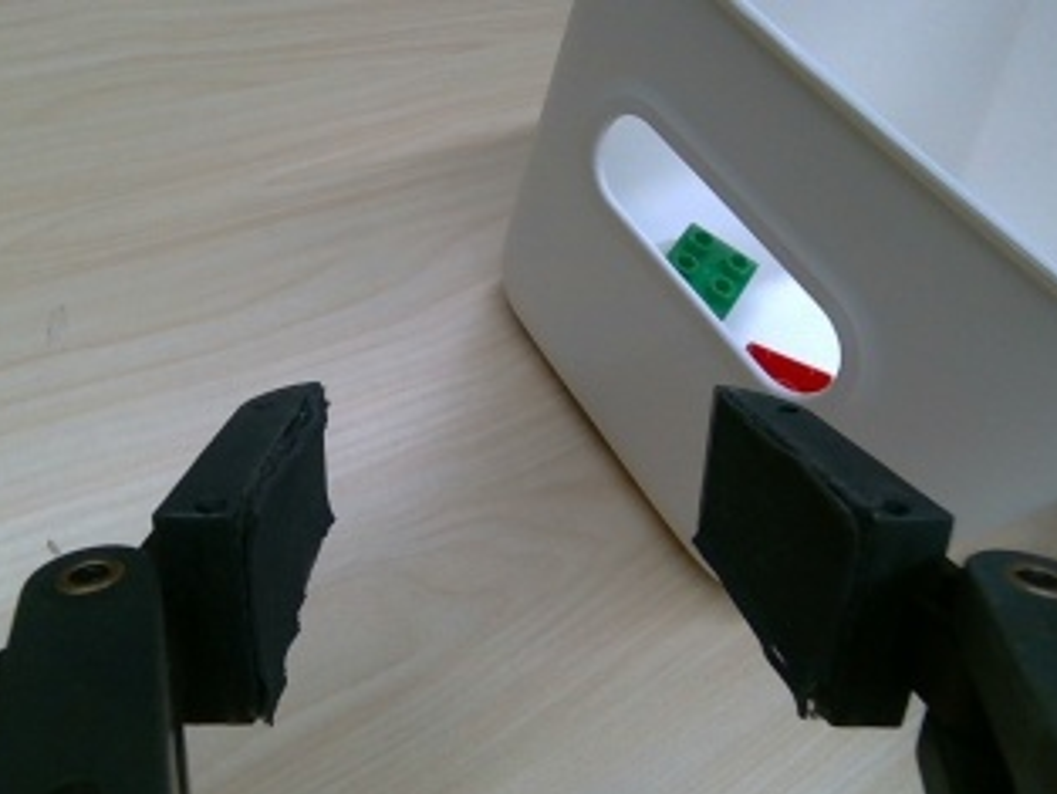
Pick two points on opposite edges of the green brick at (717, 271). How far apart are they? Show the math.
Real span ≈ 3.1 cm
Opposite edges: (682, 236), (739, 293)
Apparent span = √((739 - 682)² + (293 - 236)²) = 81 px
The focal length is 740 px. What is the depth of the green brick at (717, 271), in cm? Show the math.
Distance from the camera = focal length × real span / apparent span = 740 × 3.1 / 81 = 28.3 cm
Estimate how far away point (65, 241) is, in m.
0.266
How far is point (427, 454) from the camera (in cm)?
24.6
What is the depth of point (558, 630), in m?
0.223
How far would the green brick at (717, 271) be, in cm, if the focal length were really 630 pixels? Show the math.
Distance from the camera = focal length × real span / apparent span = 630 × 3.1 / 81 = 24.1 cm
